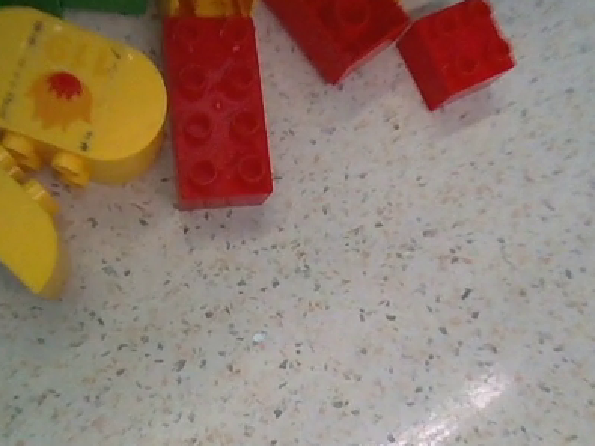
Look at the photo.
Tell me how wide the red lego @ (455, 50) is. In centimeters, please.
roughly 3.5 centimeters
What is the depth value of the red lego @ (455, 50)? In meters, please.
Depth: 0.220 meters.
